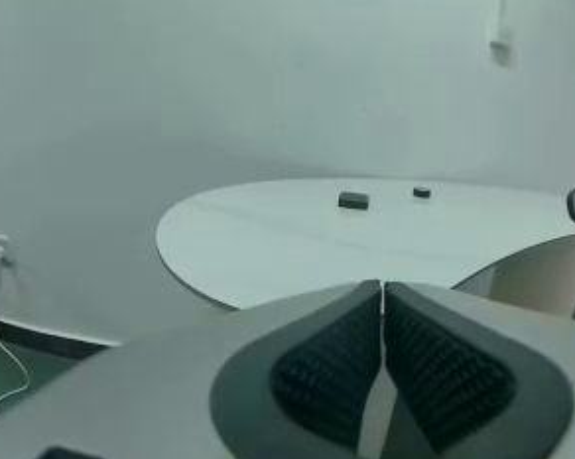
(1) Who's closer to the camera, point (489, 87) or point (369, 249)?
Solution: Point (369, 249).
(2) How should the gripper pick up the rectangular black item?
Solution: Close the fingers gently on its opposite sides and lift it straight up.
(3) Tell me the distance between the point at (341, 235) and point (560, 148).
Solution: 1316 millimetres.
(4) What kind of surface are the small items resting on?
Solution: A white tabletop with a rounded edge
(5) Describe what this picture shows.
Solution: A gripper with two dark, textured fingers faces a white, round-edged table holding two small black objects, with a plain pale wall behind it.
